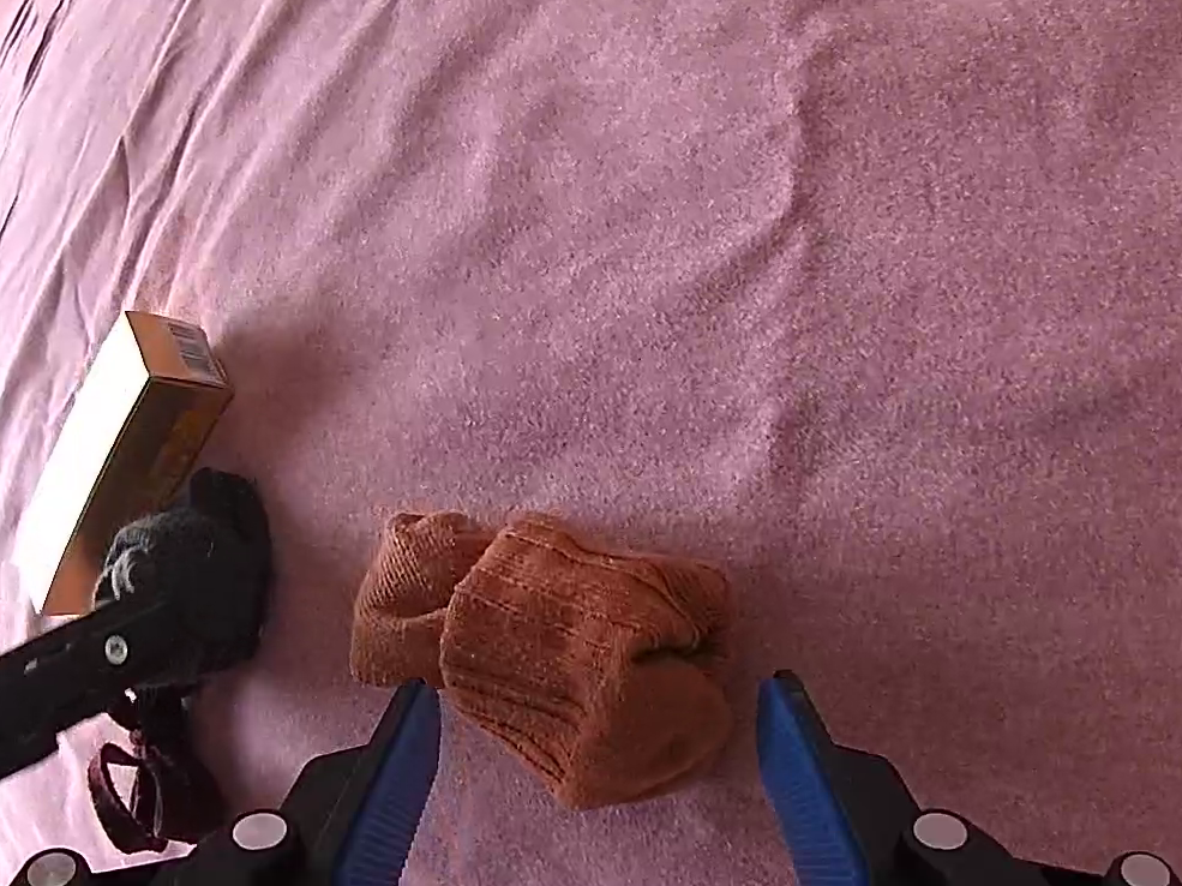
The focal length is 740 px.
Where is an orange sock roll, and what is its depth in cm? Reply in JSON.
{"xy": [564, 645], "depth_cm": 11.9}
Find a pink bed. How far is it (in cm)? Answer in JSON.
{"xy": [960, 177], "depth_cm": 13.0}
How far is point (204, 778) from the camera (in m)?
0.207
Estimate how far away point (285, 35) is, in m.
0.231
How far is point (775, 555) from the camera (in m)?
0.144
